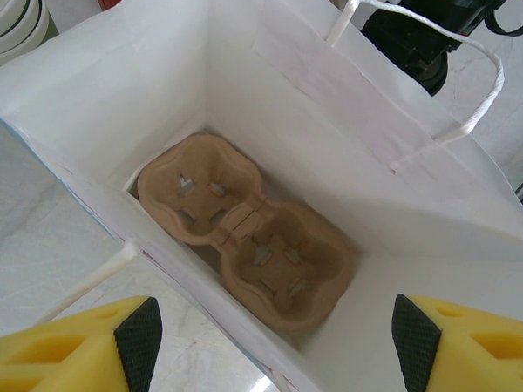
How far are the fingers' ends from the brown moulded-pulp two-socket carrier seen at <248, 231>?

~22.3 cm

